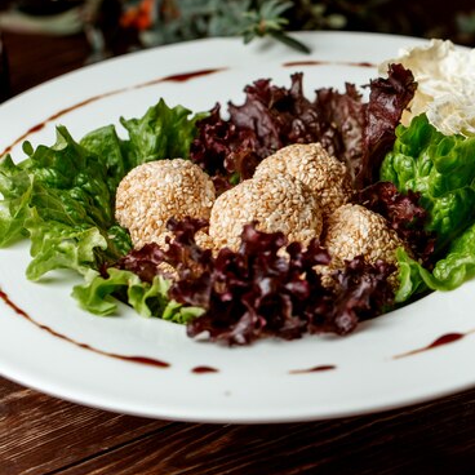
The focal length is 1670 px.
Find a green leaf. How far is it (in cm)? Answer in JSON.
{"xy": [464, 190], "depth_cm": 68.3}
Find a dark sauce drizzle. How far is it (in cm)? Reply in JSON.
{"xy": [458, 336], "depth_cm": 61.0}
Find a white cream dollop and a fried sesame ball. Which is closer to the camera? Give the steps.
White cream dollop: at (465, 92), depth ≈ 72.2 cm
Fried sesame ball: at (265, 211), depth ≈ 65.1 cm
Comparison: 65.1 < 72.2
Closer: fried sesame ball
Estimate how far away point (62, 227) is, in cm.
67.6
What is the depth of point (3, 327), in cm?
62.4
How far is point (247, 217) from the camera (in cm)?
65.0
